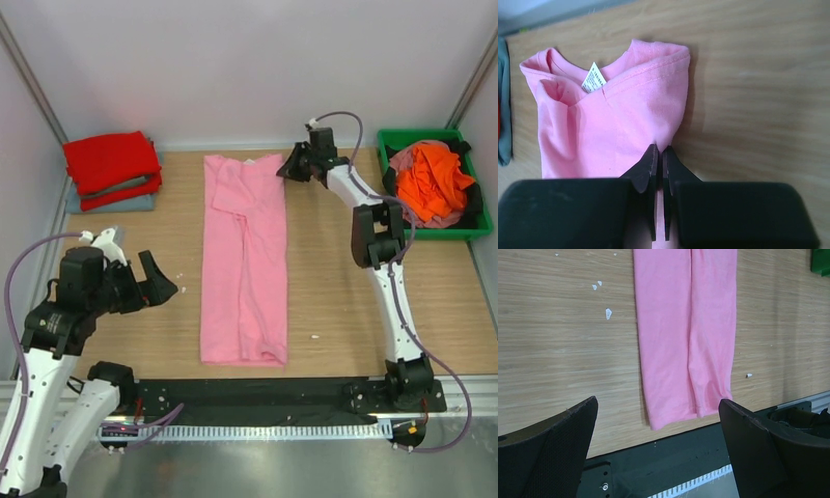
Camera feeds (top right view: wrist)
> The pink t-shirt near 617,114 — depth?
17.2 cm.
> The spot at 510,164 — depth?
39.8 cm.
> The spot at 544,97 — depth?
21.1 cm.
> The spot at 664,164 — depth?
10.2 cm.
> The spot at 584,148 — depth?
21.3 cm.
> The spot at 605,95 — depth?
17.6 cm.
> At what distance from the camera does the spot at 817,109 appear?
10.0 cm.
> How far is the spot at 817,109 located from the pink t-shirt near 617,114?
13.6 cm.
